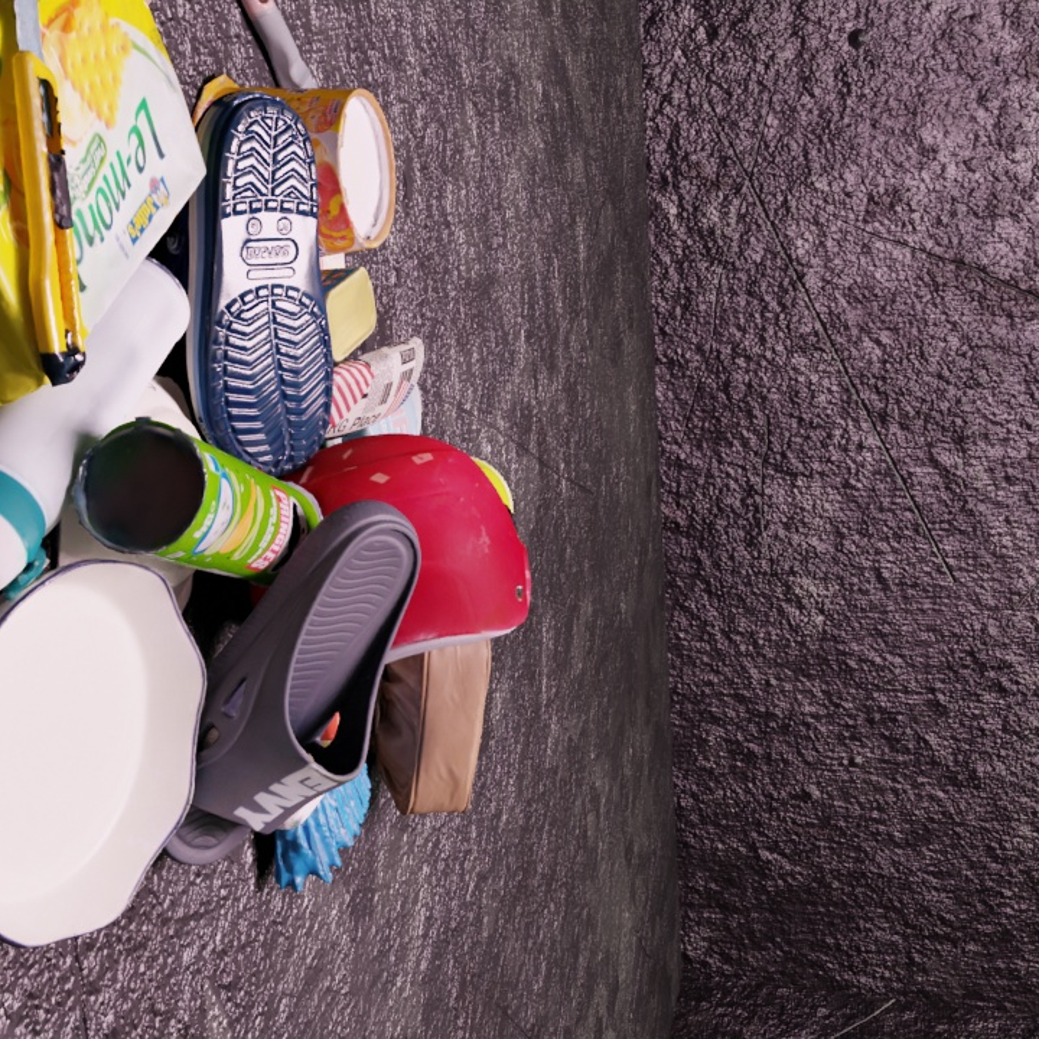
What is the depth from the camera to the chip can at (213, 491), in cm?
76.1
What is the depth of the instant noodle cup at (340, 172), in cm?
94.0
